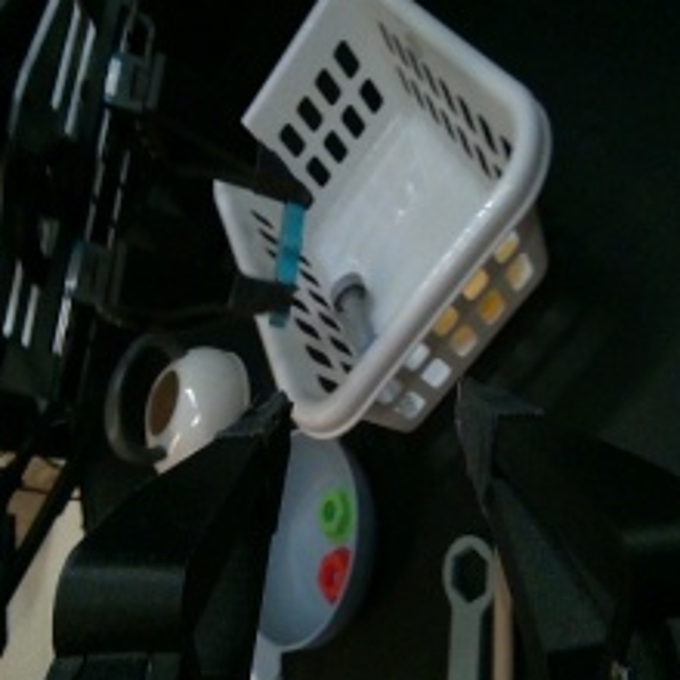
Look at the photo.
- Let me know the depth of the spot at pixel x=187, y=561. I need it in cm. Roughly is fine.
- 7 centimeters
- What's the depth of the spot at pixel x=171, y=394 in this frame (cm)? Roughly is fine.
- 52 centimeters
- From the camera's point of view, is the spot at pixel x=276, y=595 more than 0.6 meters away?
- No
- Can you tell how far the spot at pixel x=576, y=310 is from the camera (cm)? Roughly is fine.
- 32 centimeters
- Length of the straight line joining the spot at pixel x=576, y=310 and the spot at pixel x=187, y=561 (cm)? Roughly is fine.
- 31 centimeters
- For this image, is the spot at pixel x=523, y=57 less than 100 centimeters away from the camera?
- Yes
